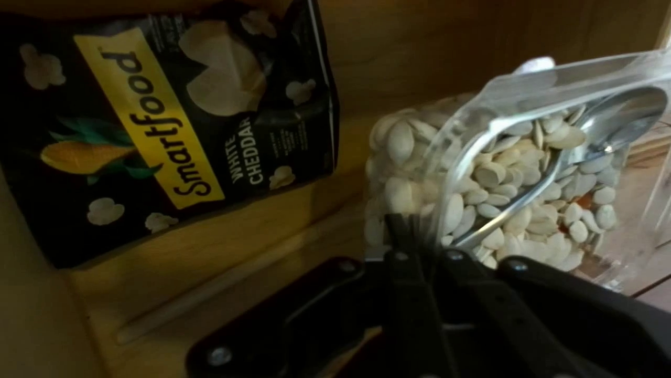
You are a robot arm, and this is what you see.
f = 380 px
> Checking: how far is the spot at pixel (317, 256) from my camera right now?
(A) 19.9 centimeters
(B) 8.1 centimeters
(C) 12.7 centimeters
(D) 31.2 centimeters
(D)
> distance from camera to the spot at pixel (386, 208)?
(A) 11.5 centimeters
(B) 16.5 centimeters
(B)
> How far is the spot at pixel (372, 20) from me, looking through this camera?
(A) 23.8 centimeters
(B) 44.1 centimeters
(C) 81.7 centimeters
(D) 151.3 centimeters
(A)
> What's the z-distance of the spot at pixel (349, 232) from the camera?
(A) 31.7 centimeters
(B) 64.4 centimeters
(A)
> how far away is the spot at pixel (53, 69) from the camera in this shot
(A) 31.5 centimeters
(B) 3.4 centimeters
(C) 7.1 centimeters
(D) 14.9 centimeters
(D)
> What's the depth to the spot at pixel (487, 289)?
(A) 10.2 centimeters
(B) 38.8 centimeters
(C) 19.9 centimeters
(A)
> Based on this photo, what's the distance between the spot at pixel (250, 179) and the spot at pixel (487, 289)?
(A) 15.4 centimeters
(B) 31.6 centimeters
(A)
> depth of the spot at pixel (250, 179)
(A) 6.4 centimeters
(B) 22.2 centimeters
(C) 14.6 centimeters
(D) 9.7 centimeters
(B)
